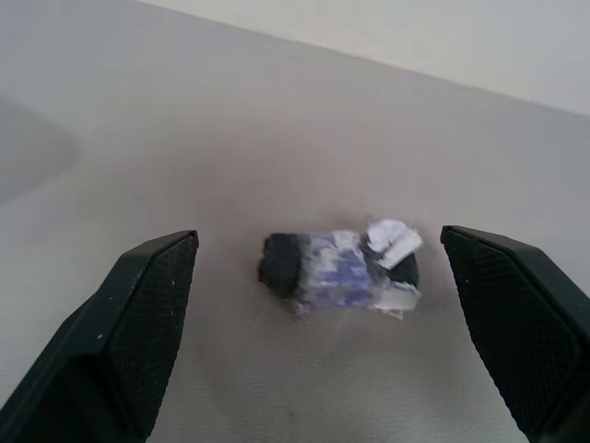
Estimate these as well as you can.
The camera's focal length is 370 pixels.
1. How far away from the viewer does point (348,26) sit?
approx. 8.3 in
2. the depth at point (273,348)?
approx. 3.8 in
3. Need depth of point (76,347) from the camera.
approx. 2.2 in
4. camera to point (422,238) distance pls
approx. 4.7 in
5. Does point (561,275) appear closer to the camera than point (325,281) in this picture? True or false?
true
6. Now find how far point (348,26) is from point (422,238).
approx. 6.0 in
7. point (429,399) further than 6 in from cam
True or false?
false
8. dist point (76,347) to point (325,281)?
approx. 2.3 in
